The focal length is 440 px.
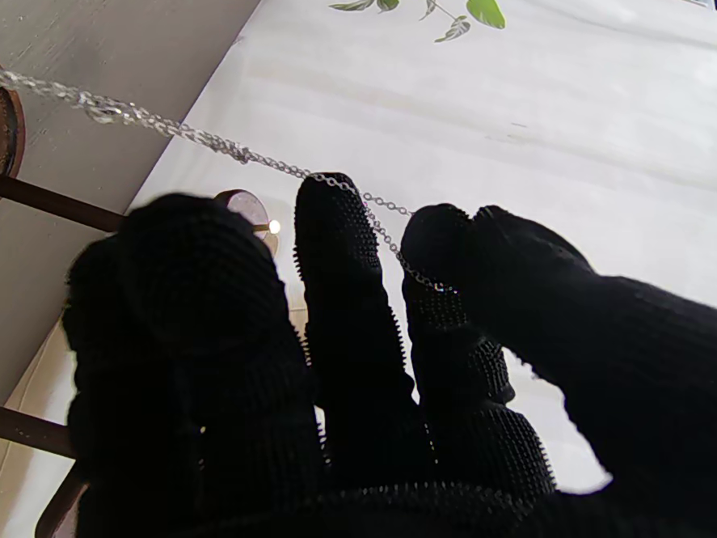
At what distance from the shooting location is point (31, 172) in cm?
34.9

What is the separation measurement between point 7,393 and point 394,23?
73.1cm

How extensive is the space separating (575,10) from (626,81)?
0.601ft

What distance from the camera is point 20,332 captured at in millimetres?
403

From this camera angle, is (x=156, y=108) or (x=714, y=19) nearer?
(x=156, y=108)

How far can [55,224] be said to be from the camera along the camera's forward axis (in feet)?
1.32

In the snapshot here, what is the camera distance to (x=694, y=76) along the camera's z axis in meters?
0.78

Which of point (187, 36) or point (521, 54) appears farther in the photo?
point (521, 54)

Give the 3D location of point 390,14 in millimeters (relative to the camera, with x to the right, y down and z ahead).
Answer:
(54, -430, 738)

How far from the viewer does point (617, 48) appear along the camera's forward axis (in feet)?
2.57

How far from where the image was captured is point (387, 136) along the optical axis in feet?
2.05

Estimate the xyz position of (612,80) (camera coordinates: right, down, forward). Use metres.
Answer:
(0.432, -0.321, 0.743)

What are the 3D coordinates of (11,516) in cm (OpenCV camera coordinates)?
(-29.9, 21.3, 38.0)

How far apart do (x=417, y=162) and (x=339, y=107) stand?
143mm

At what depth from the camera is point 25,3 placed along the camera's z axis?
286 millimetres

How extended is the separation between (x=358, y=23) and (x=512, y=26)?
0.27 metres

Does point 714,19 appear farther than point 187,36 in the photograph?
Yes

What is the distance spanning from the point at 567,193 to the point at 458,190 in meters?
0.16

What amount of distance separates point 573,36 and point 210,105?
641 mm

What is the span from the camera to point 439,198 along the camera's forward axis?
58.7 cm

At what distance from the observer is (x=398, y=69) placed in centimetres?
68.7
